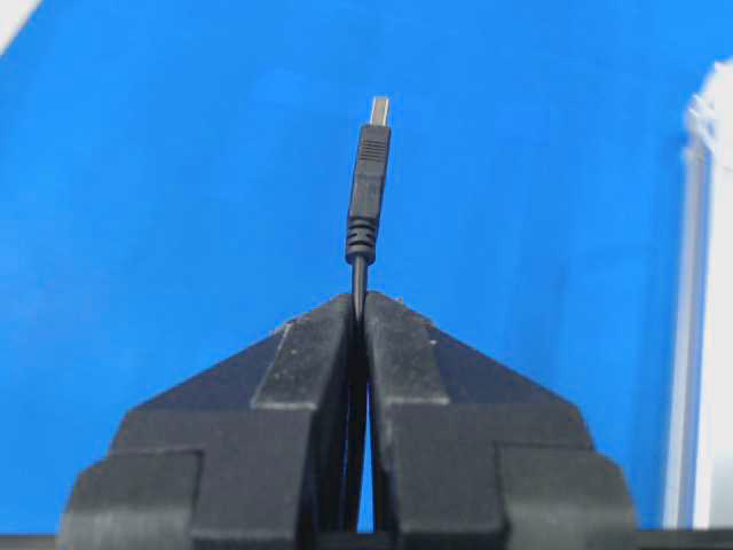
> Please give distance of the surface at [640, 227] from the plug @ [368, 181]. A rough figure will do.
~15 centimetres
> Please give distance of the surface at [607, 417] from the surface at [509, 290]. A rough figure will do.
~5 centimetres
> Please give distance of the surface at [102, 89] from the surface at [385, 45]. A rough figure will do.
~12 centimetres
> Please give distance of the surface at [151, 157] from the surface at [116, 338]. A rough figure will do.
~7 centimetres
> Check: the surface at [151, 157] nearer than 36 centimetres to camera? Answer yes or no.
yes
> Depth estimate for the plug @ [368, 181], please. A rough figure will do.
~15 centimetres
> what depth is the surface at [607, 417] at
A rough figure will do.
~23 centimetres
